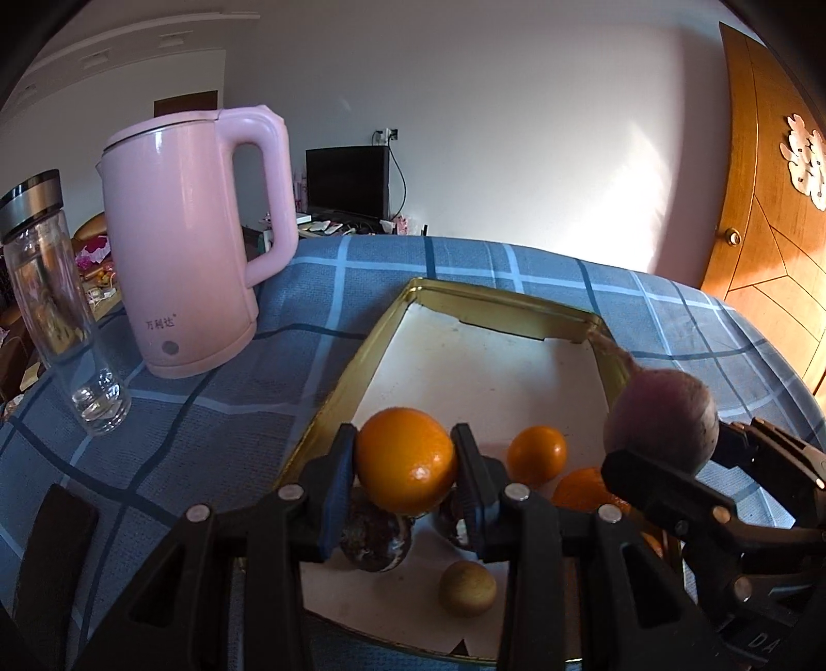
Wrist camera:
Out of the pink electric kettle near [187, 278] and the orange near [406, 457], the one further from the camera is the pink electric kettle.
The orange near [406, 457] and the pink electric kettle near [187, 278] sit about 0.229 m from each other.
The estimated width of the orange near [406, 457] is 0.033 m.
